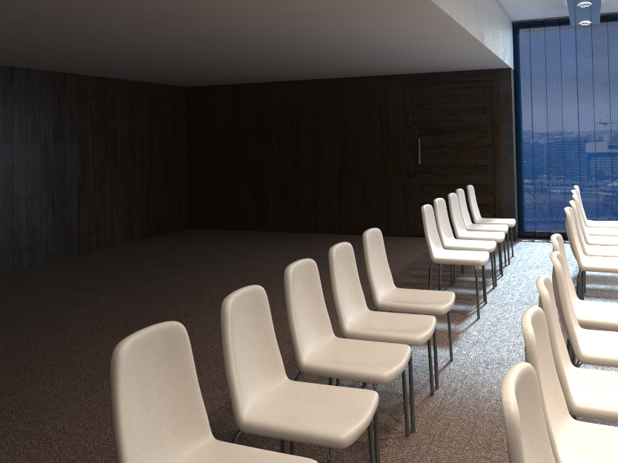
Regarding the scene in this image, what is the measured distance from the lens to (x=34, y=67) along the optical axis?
7.79 metres

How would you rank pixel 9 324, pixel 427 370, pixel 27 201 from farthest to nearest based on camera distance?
pixel 27 201 > pixel 9 324 > pixel 427 370

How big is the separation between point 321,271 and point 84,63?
3704 millimetres

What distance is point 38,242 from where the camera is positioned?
27.4 feet

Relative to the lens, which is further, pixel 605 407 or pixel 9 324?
pixel 9 324

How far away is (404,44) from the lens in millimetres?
6426

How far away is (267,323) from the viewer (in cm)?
288

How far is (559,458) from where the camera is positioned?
2.12 meters

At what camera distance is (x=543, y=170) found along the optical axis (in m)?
9.21

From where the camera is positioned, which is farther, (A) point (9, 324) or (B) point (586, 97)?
(B) point (586, 97)

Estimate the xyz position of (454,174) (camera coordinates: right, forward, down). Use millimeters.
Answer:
(2138, 9508, -833)

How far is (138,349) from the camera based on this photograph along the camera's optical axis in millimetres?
2165

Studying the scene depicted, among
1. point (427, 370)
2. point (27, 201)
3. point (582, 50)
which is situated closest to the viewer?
point (427, 370)

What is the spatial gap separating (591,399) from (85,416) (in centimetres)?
263

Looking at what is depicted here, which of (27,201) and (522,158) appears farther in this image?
(522,158)

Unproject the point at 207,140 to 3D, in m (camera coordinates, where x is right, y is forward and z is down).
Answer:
(-1.75, 11.06, -1.55)

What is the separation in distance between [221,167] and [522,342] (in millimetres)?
7086

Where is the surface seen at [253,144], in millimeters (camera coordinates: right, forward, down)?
(-918, 10718, -1432)

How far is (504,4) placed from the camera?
25.7ft

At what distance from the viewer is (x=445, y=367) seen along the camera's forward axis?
4.43 metres

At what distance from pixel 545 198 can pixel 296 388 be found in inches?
289

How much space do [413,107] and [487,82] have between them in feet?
3.80

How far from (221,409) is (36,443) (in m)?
0.95
